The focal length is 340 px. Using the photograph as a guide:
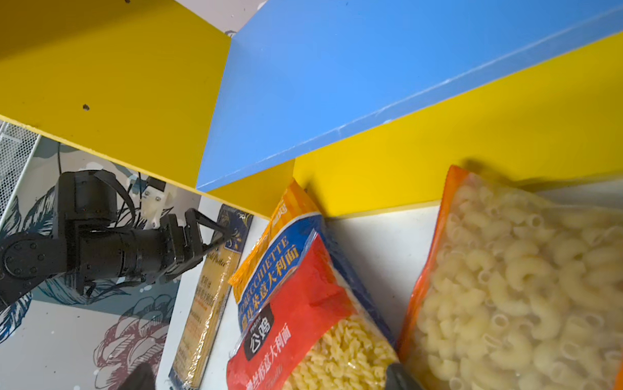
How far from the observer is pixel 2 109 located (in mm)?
264

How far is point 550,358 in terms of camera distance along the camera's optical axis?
0.200 meters

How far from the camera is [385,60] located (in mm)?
206

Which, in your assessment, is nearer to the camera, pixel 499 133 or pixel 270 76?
pixel 499 133

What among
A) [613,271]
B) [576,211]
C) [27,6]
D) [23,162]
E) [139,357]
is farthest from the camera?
[139,357]

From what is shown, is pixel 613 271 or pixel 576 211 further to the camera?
pixel 576 211

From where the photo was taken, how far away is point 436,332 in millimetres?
249

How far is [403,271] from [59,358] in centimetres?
63.4

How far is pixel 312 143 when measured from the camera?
241mm

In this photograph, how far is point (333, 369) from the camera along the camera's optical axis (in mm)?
254

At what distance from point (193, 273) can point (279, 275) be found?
345 millimetres

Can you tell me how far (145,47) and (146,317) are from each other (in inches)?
21.20

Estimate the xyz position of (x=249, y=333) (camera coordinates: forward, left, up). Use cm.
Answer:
(33.4, 6.2, -12.6)

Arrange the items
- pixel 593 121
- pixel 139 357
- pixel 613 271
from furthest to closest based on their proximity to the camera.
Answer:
pixel 139 357 → pixel 593 121 → pixel 613 271

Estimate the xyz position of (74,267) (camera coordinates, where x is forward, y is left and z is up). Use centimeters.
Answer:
(38.0, 28.1, -8.1)

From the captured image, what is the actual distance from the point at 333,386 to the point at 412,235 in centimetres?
14.1

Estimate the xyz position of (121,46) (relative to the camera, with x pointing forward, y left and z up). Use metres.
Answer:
(0.339, 0.203, 0.147)

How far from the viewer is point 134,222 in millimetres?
455

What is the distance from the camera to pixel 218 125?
38.2cm

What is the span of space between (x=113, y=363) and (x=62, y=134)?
524 millimetres

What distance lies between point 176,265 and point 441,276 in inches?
13.27

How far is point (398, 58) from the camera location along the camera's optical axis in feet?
0.651

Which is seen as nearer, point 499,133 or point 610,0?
point 610,0
